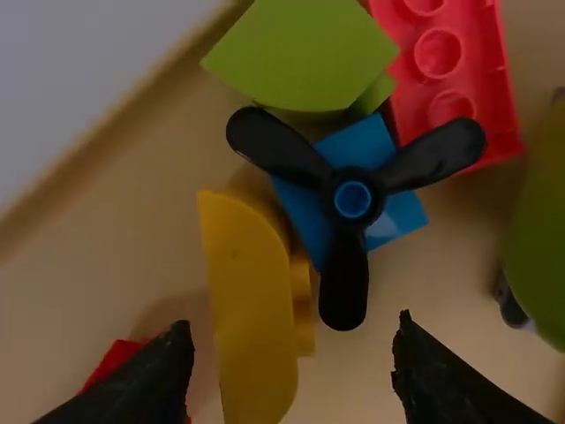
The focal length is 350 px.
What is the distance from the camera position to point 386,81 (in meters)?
0.080

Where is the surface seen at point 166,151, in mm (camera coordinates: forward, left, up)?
(110, 39, 20)

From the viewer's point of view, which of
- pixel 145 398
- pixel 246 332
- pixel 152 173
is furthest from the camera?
pixel 152 173

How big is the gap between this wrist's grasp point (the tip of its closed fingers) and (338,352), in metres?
0.032

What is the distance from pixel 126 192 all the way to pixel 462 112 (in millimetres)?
105

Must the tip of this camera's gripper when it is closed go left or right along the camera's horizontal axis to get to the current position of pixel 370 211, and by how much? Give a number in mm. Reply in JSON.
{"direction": "right", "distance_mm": 19}

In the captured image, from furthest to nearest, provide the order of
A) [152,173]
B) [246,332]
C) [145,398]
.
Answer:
1. [152,173]
2. [246,332]
3. [145,398]

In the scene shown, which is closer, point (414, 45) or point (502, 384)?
point (414, 45)

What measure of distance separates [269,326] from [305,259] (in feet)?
0.063

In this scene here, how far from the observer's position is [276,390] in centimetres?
8.8

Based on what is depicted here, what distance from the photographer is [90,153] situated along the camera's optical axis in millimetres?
111

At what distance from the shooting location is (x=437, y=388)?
2.70 inches

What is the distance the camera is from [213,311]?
3.40 inches

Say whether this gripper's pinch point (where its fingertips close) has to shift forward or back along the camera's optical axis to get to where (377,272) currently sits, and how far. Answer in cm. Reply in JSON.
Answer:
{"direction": "forward", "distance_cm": 2.0}

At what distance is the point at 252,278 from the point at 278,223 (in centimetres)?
1.5

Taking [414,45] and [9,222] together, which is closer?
[414,45]

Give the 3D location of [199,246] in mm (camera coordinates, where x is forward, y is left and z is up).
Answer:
(115, 30, -10)

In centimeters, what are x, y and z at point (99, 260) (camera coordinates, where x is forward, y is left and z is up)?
(11.6, 6.5, -1.5)

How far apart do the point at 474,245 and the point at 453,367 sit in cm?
5.7

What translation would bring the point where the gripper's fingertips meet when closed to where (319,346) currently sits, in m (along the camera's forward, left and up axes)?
(0.024, -0.010, -0.011)

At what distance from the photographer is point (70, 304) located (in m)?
0.119

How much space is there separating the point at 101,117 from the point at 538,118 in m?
0.137

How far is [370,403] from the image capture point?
0.400 feet

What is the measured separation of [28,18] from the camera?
0.348 feet

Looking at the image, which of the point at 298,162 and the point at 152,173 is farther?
the point at 152,173

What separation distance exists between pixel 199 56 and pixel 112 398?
0.303ft

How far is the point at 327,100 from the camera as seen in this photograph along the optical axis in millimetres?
77
